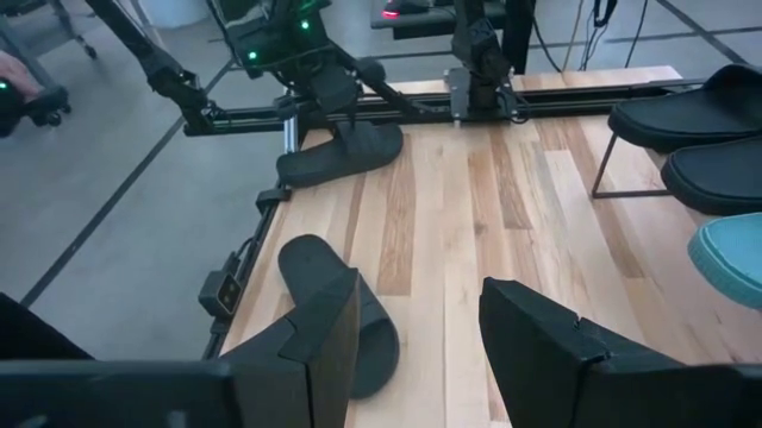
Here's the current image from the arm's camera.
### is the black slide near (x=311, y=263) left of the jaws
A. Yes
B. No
A

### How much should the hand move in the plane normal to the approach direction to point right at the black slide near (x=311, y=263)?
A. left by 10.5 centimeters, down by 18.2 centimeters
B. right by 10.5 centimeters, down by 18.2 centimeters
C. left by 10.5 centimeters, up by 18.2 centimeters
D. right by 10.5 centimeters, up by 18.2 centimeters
A

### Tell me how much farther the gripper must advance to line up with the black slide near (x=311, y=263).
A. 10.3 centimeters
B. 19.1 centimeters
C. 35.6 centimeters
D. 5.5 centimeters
C

